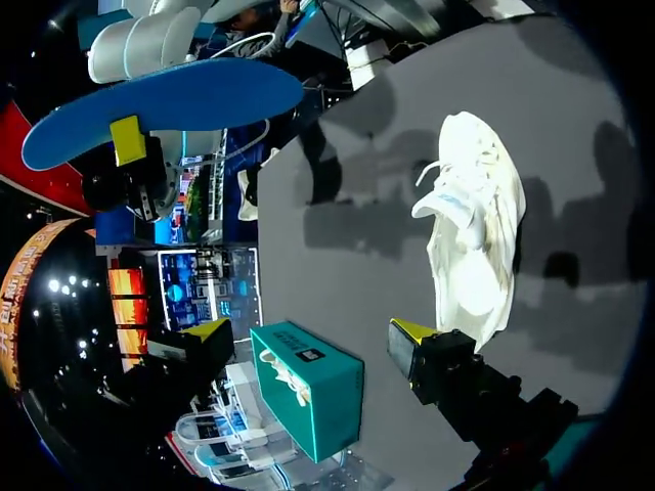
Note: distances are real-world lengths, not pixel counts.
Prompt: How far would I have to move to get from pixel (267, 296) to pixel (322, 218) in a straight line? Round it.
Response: about 0.50 metres

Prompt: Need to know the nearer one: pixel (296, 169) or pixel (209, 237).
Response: pixel (296, 169)

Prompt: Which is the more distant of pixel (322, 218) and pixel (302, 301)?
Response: pixel (302, 301)

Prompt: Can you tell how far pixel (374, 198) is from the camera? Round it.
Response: about 0.39 metres

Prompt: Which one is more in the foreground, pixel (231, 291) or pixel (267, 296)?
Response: pixel (267, 296)

